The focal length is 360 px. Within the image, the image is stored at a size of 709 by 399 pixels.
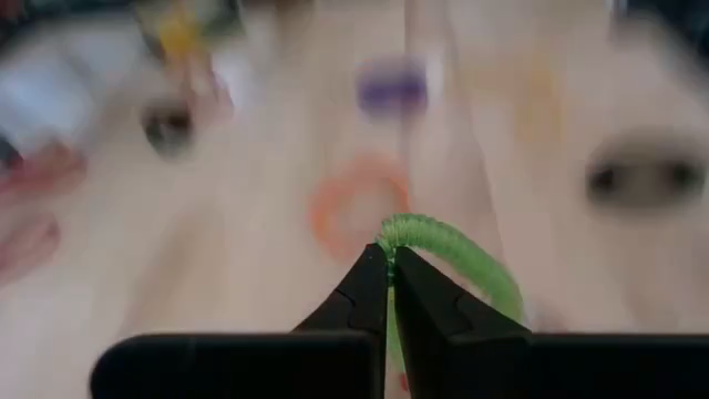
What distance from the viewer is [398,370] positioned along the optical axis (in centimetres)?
14.9

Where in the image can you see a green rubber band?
[454, 249]

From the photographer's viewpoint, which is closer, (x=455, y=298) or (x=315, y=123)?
(x=455, y=298)

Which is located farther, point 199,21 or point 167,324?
point 199,21

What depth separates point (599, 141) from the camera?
0.760 feet

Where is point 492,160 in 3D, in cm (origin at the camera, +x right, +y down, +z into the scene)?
(8.7, -2.7, 23.2)

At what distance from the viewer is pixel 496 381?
0.041 meters

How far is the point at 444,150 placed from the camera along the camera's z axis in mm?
245

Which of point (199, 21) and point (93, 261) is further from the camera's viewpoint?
point (199, 21)

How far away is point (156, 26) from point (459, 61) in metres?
0.344

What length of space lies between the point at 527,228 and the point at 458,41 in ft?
0.780

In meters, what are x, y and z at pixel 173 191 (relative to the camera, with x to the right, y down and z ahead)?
(-0.129, -0.008, 0.250)

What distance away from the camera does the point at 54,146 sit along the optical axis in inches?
12.25

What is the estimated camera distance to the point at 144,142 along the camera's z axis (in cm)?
29.7

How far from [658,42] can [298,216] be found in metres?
0.341

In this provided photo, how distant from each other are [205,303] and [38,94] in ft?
1.255

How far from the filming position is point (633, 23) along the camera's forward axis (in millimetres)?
334

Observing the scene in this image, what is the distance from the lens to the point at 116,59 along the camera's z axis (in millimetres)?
435
